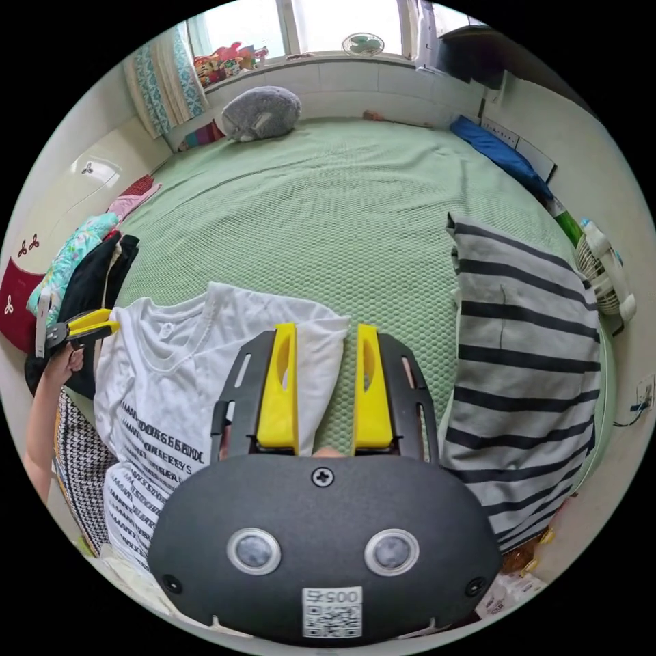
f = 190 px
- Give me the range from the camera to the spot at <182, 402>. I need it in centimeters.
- Approximately 17.9 cm.
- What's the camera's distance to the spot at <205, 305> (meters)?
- Depth: 0.205 m.
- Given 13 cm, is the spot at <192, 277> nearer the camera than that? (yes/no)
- no
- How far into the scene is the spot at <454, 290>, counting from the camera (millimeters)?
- Approximately 177 mm.
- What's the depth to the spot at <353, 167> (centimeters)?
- Maybe 31.6 cm.
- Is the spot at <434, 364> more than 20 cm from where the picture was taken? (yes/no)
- no
